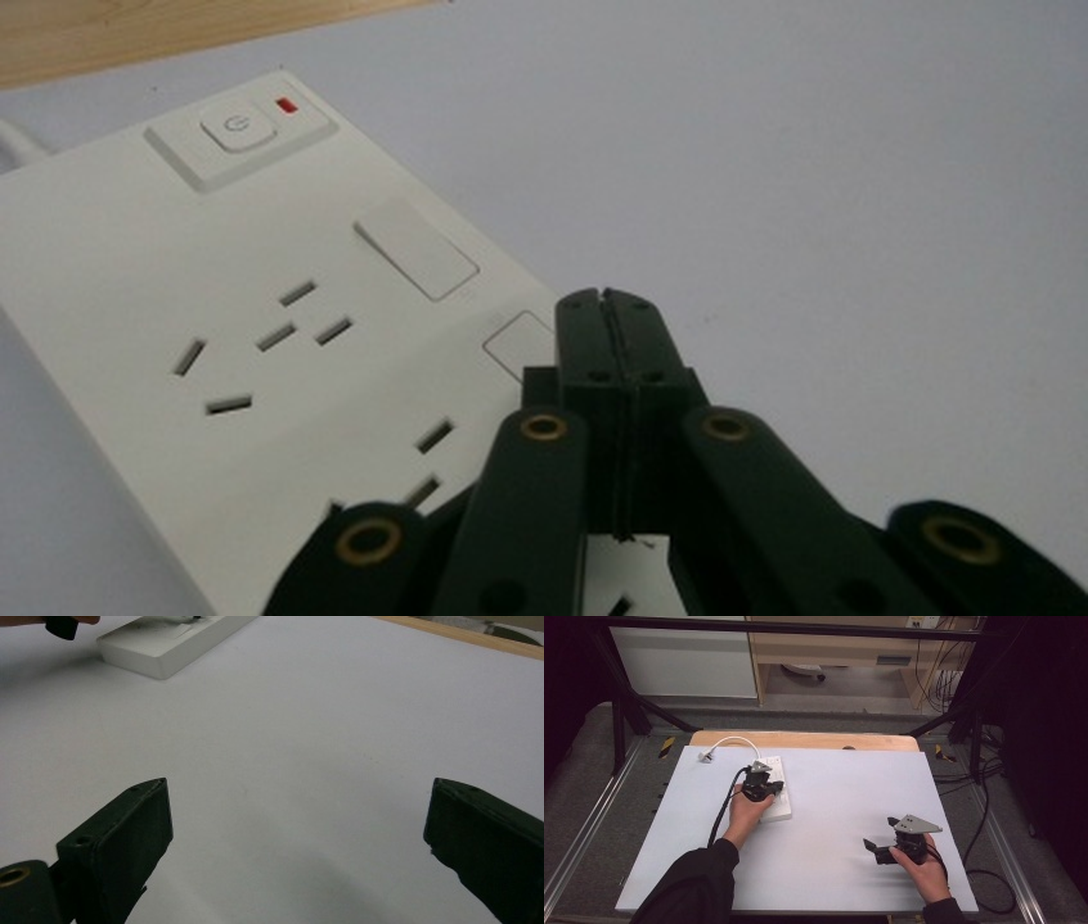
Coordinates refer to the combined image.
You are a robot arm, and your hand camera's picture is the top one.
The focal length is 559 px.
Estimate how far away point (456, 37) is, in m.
0.22
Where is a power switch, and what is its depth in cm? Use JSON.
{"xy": [234, 131], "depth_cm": 13.9}
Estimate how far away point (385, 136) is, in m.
0.18
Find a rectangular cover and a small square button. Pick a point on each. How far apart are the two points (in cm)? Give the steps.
Rectangular cover: at (414, 250), depth ≈ 12.7 cm
Small square button: at (521, 343), depth ≈ 11.9 cm
Offset in the image plane ≈ 3.2 cm
Depth offset = 12.7 − 11.9 = 0.8 cm
Total distance = √(offset in the image plane² + depth offset²) = √(3.2² + 0.8²) = 3.3 cm
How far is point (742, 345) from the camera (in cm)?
15.7
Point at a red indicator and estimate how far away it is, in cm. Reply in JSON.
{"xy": [291, 105], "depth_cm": 14.8}
